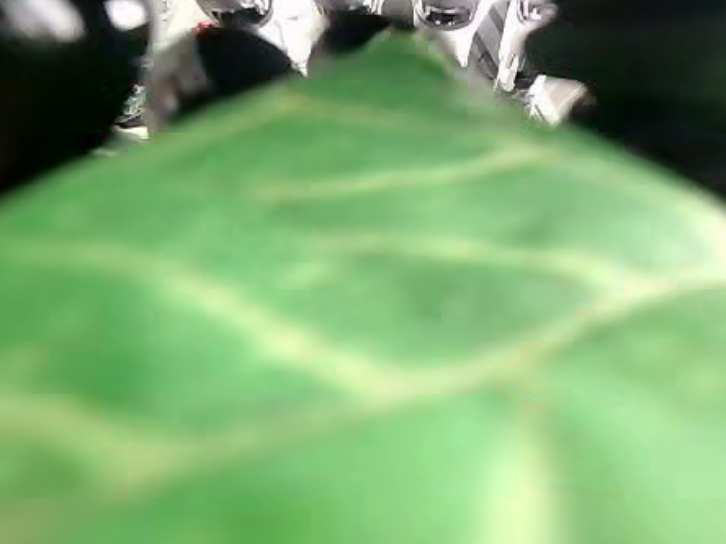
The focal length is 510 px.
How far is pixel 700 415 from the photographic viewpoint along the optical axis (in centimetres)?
4.7

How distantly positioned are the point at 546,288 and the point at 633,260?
13mm

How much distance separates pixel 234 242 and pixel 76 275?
0.019 m

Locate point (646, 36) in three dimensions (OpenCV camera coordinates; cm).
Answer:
(4.0, -3.4, 7.0)

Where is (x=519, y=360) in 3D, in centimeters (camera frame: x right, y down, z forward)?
(1.8, 1.0, 5.6)

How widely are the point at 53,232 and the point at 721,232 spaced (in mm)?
93

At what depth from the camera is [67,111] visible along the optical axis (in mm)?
98

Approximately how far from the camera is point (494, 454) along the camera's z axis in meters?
0.046

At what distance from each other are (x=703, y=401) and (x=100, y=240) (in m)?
0.075

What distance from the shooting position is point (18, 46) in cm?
9.0

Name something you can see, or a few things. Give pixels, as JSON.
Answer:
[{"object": "leaf", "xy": [416, 360]}]

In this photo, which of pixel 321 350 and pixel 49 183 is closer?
pixel 321 350

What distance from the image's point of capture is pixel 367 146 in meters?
0.086

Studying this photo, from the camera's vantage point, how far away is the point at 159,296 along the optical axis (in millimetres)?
66

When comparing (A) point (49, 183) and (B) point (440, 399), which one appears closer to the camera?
(B) point (440, 399)

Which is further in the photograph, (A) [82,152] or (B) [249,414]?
(A) [82,152]

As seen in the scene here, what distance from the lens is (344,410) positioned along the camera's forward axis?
0.179ft

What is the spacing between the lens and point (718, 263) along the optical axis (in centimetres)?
6.1
